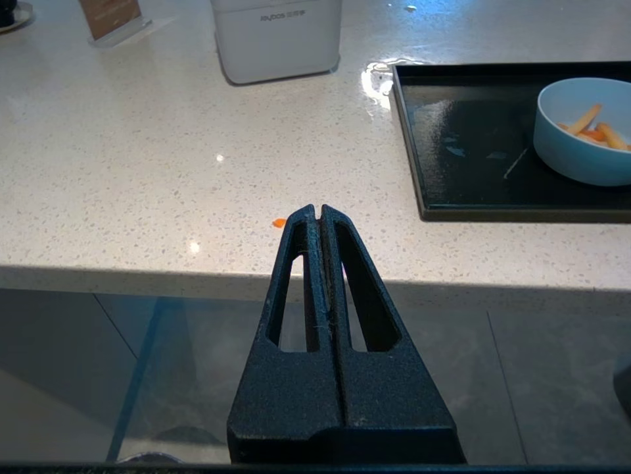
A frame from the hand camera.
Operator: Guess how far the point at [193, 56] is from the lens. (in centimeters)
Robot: The estimated depth of the point at [193, 56] from the camera is 56.6 centimeters.
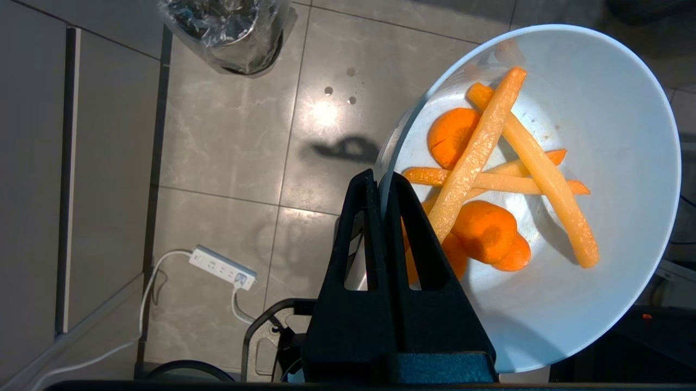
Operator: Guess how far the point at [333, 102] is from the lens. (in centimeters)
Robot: The estimated depth of the point at [333, 102] from the camera is 105.6 centimeters.
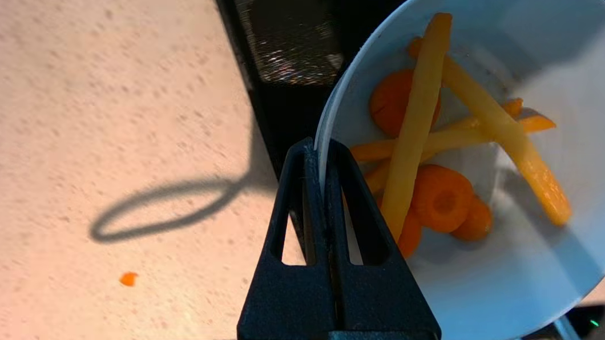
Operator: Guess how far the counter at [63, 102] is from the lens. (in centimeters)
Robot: The estimated depth of the counter at [63, 102] from the camera is 20.6 centimeters.
